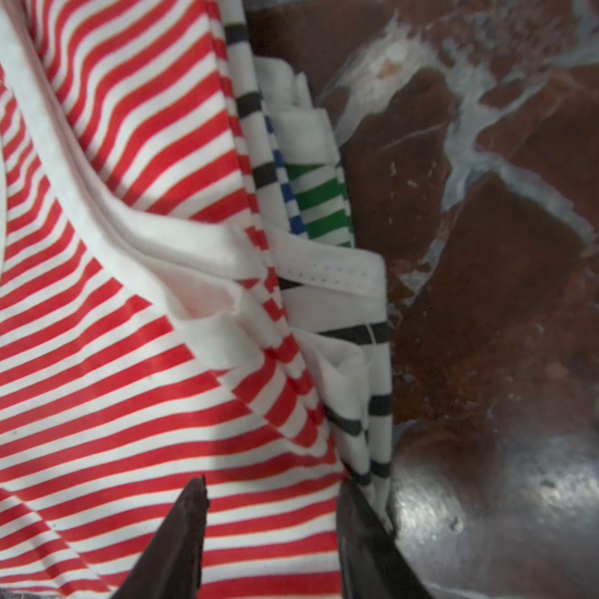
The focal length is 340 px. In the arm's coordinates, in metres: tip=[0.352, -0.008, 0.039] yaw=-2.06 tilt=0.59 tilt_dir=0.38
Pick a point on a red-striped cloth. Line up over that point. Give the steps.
Red-striped cloth: at (110, 375)
Where the gripper would land: (273, 487)
Gap right in the image ≈ -0.063 m
Gap up in the image ≈ 0.023 m
Image right, in the arm's axes = (cos(yaw), sin(yaw)) = (cos(-2.06), sin(-2.06)) = (-0.470, -0.883)
Image up, in the arm's axes = (-sin(yaw), cos(yaw)) = (0.883, -0.470)
Move = gap right × image right + gap up × image up = -0.063 × (-0.470, -0.883) + 0.023 × (0.883, -0.470) = (0.050, 0.045) m
New position = tip + move = (0.352, -0.008) + (0.050, 0.045) = (0.402, 0.037) m
Distance to move = √(0.050² + 0.045²) = 0.067 m
Lined up before the move (within 0.02 m)? 0.067 ≥ 0.02, so no
